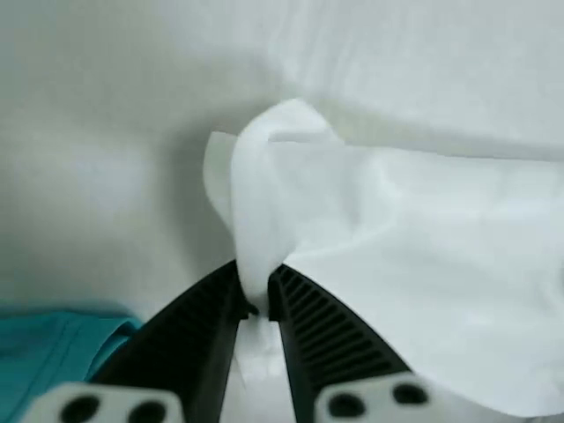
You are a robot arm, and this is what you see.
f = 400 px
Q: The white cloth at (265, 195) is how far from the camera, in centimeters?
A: 14.7 cm.
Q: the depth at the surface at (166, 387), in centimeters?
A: 8.1 cm.
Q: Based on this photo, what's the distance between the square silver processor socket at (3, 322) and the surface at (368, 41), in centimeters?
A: Not found.
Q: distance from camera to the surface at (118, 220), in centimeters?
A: 16.5 cm.
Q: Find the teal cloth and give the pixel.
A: (44, 348)
